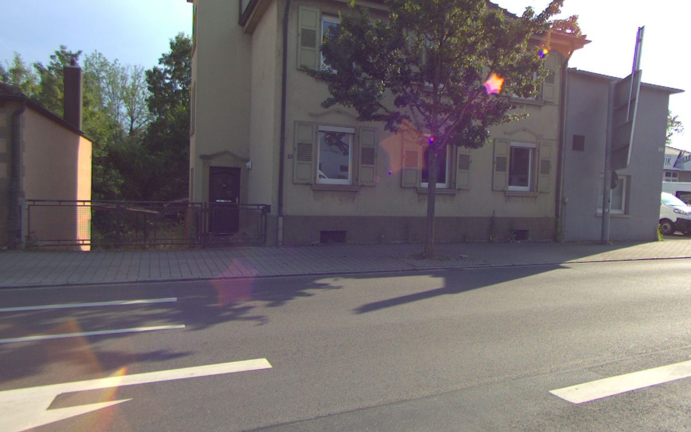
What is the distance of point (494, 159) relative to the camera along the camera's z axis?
14.6 metres

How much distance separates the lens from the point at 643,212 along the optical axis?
17.6 metres

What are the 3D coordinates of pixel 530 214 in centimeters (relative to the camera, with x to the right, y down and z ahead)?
(616, -5, 1532)

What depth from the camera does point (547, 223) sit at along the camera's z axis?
15.6 m

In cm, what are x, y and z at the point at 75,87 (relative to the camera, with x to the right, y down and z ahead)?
(-1075, -491, 1814)

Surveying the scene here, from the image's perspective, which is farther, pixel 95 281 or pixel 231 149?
pixel 231 149

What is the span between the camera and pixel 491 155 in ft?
47.7

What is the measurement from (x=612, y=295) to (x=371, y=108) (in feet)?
20.3

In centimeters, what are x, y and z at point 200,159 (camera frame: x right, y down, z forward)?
(-461, -171, 1455)

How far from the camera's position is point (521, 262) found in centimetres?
1068

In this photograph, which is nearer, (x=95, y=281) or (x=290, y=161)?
(x=95, y=281)

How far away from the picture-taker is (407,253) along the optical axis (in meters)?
11.1

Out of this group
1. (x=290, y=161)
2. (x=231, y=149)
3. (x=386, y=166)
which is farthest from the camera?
(x=231, y=149)

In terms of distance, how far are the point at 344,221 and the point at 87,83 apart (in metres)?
36.6

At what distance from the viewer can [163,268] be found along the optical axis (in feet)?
27.6

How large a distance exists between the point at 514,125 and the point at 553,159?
1.99 metres

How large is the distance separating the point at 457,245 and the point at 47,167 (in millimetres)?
11554

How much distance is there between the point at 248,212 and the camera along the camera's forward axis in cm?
1428

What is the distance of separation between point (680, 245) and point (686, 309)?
10.4 m

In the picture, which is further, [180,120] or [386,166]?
[180,120]

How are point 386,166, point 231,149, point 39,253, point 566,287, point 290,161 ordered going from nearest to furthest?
point 566,287 < point 39,253 < point 290,161 < point 386,166 < point 231,149

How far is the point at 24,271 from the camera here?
25.5 ft

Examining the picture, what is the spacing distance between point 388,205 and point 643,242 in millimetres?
8953
